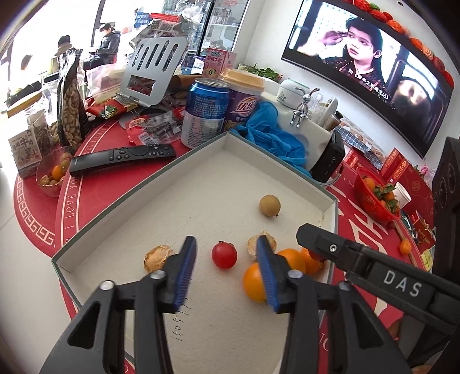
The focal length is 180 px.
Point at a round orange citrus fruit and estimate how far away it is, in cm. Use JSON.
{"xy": [253, 283], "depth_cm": 12.9}
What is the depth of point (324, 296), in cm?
6.2
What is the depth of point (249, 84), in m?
0.23
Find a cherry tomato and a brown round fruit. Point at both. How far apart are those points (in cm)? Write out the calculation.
Cherry tomato: at (224, 255), depth ≈ 14.5 cm
Brown round fruit: at (269, 204), depth ≈ 20.2 cm
Difference across the image ≈ 6.6 cm
Depth difference = 20.2 − 14.5 = 5.7 cm
Straight-line distance = √(difference across the image² + depth difference²) = √(6.6² + 5.7²) = 8.7 cm
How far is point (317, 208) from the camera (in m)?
0.26
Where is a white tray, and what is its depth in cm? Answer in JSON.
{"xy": [206, 195], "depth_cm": 21.4}
